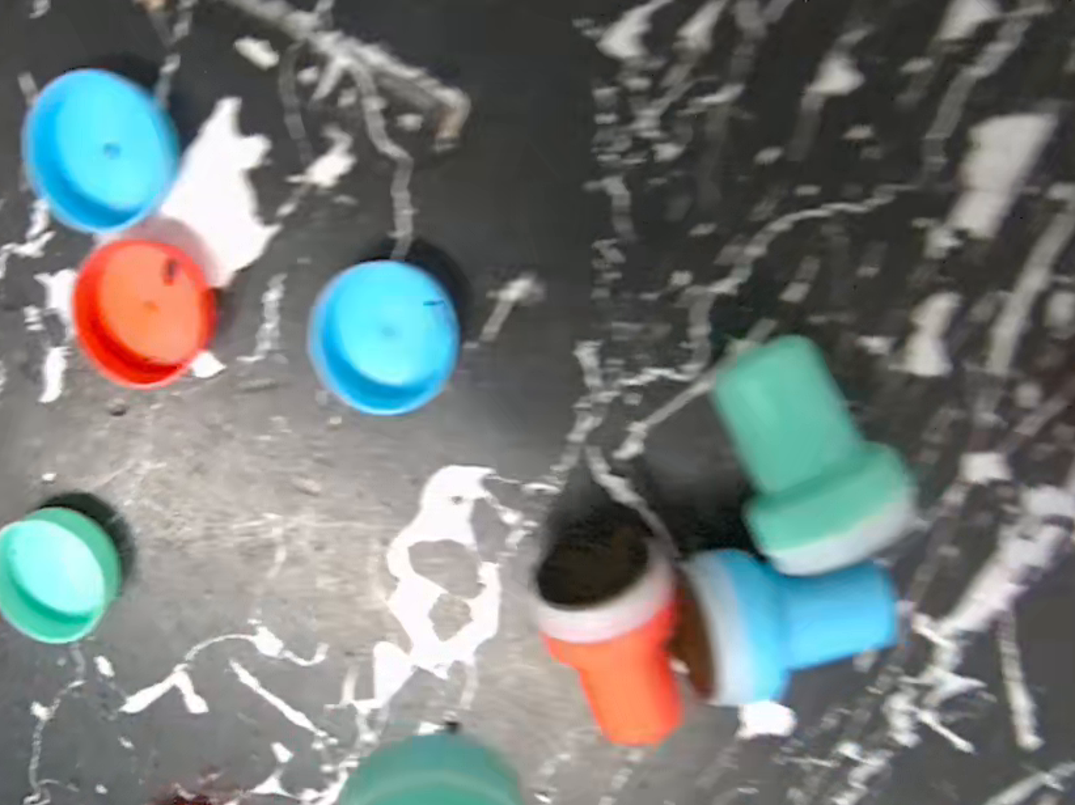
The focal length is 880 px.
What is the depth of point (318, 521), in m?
0.182
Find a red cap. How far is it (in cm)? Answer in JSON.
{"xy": [140, 282], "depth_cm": 17.1}
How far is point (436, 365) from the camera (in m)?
0.166
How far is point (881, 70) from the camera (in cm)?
14.9
